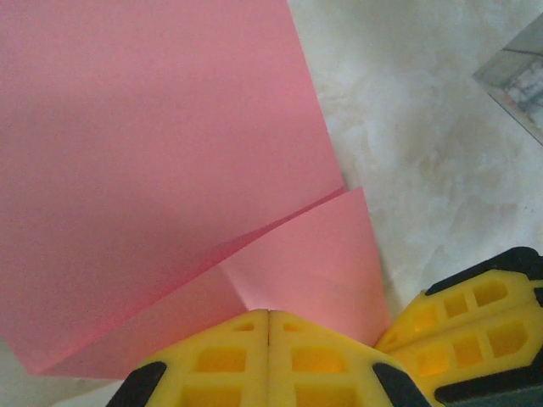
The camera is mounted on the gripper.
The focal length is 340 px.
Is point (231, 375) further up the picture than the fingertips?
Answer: no
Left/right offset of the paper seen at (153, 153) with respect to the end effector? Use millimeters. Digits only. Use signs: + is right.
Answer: -30
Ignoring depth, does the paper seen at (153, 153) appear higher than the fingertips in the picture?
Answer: yes
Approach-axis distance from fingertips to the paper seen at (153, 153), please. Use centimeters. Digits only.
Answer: 1.4
